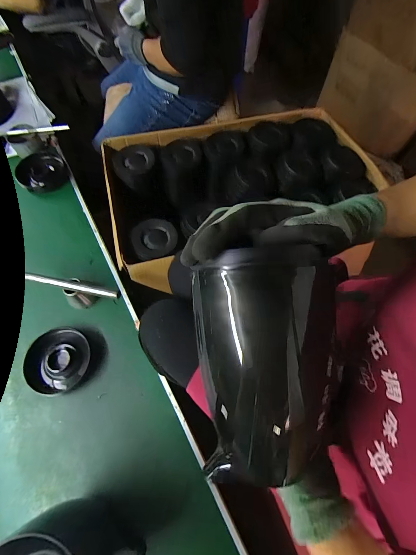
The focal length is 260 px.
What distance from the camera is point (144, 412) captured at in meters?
0.496

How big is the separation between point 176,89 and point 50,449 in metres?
0.969

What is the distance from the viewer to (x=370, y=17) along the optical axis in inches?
46.99

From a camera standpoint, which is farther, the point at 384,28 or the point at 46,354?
the point at 384,28

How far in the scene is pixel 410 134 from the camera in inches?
56.07

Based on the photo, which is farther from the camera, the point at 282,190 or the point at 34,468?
the point at 282,190

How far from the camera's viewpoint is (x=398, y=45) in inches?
49.33

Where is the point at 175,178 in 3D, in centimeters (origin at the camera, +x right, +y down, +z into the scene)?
(-9.3, -27.9, 74.4)

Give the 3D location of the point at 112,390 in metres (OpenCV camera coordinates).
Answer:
(-0.182, 0.217, 0.502)

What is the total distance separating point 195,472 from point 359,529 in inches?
11.99

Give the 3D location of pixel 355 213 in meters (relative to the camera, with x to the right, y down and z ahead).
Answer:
(0.143, -0.061, 0.253)

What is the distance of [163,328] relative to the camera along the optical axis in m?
0.489

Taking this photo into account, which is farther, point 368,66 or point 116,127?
point 368,66

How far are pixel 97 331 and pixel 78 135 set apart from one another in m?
1.699

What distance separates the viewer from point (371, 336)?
0.261m

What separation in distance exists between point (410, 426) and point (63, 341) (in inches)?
21.41

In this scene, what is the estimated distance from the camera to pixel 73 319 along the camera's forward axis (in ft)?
1.806

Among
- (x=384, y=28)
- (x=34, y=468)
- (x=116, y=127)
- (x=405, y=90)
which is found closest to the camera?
(x=34, y=468)

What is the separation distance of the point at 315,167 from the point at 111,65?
112.3cm

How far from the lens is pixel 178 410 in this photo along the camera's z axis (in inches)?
19.09

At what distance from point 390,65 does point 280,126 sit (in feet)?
3.375

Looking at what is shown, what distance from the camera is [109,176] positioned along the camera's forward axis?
68.5 centimetres

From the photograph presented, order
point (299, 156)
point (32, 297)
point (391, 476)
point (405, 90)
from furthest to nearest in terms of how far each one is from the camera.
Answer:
point (405, 90), point (299, 156), point (32, 297), point (391, 476)
